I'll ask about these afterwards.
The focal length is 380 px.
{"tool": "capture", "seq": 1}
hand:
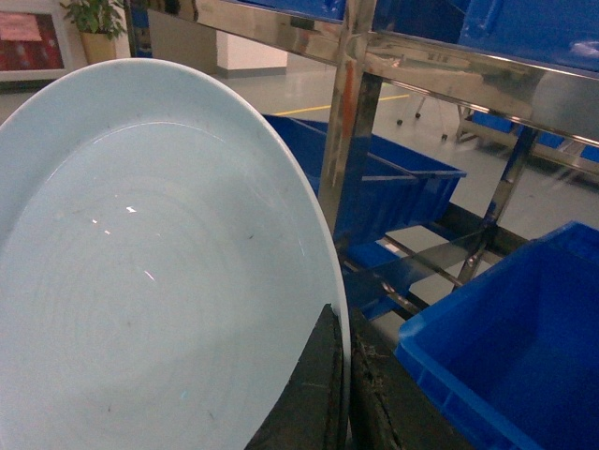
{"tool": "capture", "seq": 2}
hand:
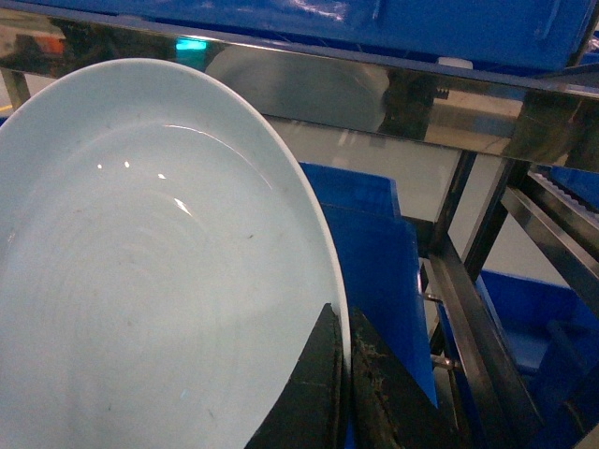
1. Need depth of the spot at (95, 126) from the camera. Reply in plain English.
The camera is separated from the spot at (95, 126) by 14.2cm.
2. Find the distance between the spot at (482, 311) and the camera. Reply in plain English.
The distance from the camera to the spot at (482, 311) comes out to 71.2cm.
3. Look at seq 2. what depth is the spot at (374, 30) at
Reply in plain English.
The depth of the spot at (374, 30) is 24.2cm.
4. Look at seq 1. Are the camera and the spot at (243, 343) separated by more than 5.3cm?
yes
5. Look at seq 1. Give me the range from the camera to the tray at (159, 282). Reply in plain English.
The z-distance from the camera to the tray at (159, 282) is 13.1cm.
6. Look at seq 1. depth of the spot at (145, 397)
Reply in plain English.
Measured from the camera, the spot at (145, 397) is 12.5cm away.
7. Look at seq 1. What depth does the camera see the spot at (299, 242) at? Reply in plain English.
The range from the camera to the spot at (299, 242) is 10.2cm.
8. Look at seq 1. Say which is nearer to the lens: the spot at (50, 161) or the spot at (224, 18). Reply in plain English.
In the depth comparison of the spot at (50, 161) and the spot at (224, 18), the closer one is the spot at (50, 161).
